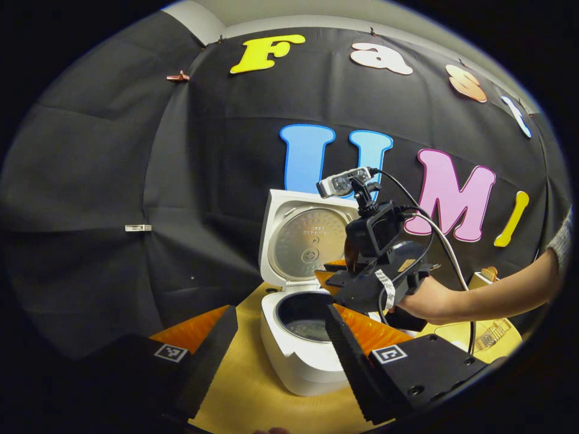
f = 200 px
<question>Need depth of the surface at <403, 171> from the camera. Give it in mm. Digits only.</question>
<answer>500</answer>
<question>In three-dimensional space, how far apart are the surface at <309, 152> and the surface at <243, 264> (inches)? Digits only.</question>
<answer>21.7</answer>
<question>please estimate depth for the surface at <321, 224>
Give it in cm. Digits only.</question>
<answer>42.3</answer>
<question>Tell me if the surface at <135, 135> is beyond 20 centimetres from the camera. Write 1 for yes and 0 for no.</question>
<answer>1</answer>
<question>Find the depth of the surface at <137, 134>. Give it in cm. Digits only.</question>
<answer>45.4</answer>
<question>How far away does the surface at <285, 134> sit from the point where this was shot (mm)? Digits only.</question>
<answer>545</answer>
